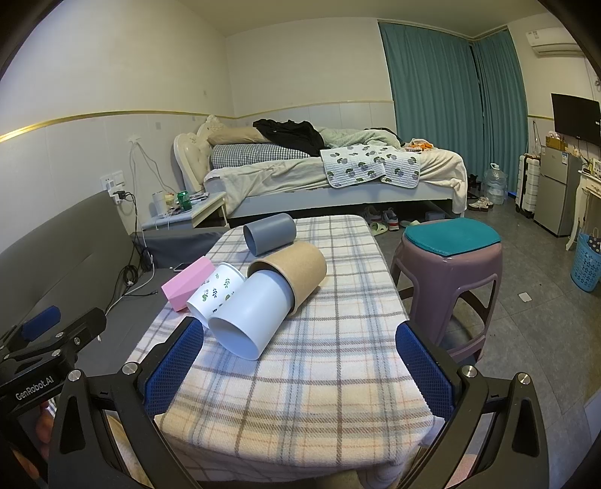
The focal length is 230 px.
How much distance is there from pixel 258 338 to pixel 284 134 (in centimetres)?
174.0

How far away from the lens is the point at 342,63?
7.202 feet

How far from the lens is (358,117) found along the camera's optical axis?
252.2 cm

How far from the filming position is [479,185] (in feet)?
7.89

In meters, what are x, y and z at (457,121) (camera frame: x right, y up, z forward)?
(2.243, 1.863, 2.330)

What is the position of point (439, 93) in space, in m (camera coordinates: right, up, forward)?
(1.931, 2.200, 2.196)

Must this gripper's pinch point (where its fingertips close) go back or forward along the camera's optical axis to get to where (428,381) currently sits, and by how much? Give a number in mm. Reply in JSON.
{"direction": "back", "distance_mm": 61}

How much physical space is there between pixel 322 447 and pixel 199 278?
0.978ft

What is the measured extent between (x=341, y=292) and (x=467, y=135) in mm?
3589

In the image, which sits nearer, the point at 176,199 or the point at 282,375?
the point at 282,375

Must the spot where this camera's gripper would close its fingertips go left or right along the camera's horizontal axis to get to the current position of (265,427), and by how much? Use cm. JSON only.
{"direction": "left", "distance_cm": 3.3}

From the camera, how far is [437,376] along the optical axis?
6.3 cm

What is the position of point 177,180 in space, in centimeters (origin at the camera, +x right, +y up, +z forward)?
(-91.0, 54.1, 150.1)

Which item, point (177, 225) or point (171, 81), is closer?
point (177, 225)

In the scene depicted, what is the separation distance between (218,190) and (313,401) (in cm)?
161.4

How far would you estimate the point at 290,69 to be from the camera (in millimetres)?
2284

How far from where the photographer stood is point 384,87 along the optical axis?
7.536 feet

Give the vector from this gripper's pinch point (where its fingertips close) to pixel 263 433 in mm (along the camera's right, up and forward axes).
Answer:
(-35, -131, 38)

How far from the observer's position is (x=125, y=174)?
97.7 cm

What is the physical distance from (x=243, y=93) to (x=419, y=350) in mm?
3279

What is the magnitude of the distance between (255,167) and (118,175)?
3.086ft

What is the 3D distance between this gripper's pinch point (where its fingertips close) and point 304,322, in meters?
0.18

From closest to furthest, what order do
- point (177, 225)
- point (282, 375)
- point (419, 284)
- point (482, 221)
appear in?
point (282, 375), point (419, 284), point (177, 225), point (482, 221)

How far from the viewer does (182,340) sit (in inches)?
3.30

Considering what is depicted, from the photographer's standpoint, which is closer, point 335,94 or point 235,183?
point 235,183

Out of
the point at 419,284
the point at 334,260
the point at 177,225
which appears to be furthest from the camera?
the point at 177,225

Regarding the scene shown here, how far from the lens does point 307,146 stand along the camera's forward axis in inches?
62.61
